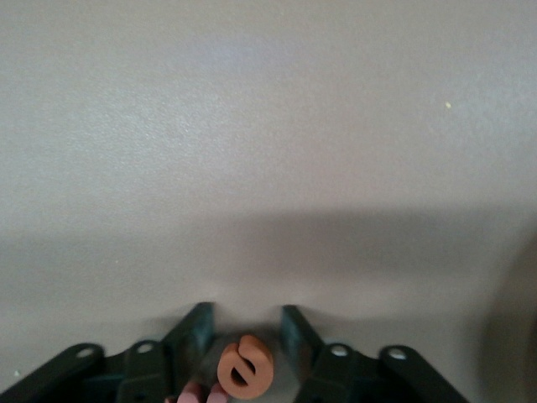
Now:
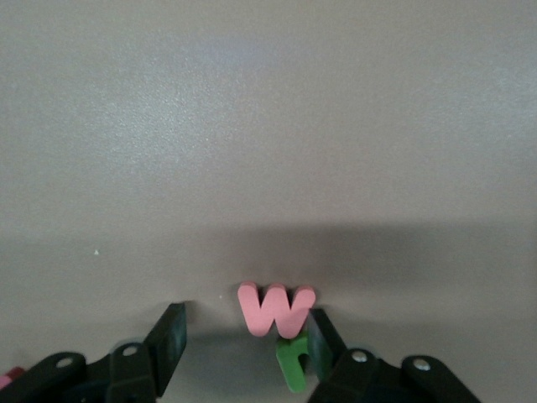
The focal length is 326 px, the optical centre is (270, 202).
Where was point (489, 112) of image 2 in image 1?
[402, 223]
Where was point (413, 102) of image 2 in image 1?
[321, 216]
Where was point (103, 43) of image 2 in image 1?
[10, 170]
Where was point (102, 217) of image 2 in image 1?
[20, 339]
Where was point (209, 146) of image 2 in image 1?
[119, 268]
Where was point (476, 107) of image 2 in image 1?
[388, 219]
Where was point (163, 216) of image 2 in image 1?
[78, 337]
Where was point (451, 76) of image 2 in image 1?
[360, 189]
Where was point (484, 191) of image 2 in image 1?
[401, 305]
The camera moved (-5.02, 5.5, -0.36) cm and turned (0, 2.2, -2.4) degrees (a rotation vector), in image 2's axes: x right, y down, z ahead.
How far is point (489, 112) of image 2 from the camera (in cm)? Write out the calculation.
Same point in image 1: (402, 223)
Lens distortion: small
Corrected for the turn = (402, 223) rotated by (0, -2.2, 2.4) degrees = (387, 228)
Parallax in y = 228 - 112 = 116 px
Pixels from centre = 228 - 202 = 26 px
Depth = (focal length * move down - pixels from centre * move ahead) / parallax = (326 * 5.5 - 26 * (-0.36)) / 116 = (1793 - (-9.36)) / 116 = 1802.36 / 116 = 15.5 cm
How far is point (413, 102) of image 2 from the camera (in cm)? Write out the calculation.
Same point in image 1: (321, 216)
Lens distortion: small
Corrected for the turn = (321, 216) rotated by (0, -2.2, 2.4) degrees = (308, 218)
Parallax in y = 218 - 102 = 116 px
Pixels from centre = 218 - 202 = 16 px
Depth = (focal length * move down - pixels from centre * move ahead) / parallax = (326 * 5.5 - 16 * (-0.36)) / 116 = (1793 - (-5.76)) / 116 = 1798.76 / 116 = 15.5 cm
